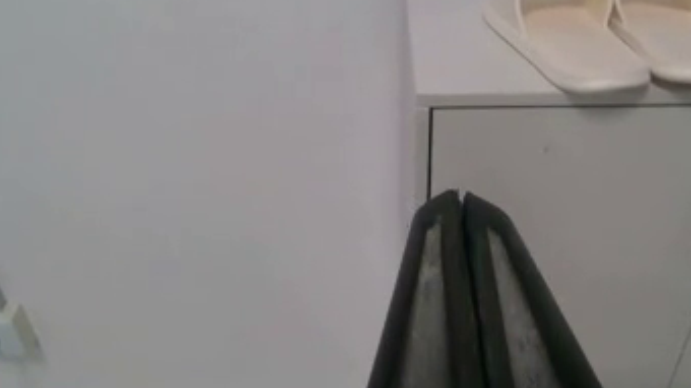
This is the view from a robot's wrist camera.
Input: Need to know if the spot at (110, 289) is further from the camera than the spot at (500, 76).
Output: Yes.
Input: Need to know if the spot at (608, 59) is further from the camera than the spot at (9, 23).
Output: No.
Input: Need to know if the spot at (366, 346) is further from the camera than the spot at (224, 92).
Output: Yes.
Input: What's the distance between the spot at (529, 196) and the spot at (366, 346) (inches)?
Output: 18.0
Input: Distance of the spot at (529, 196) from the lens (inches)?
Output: 16.5
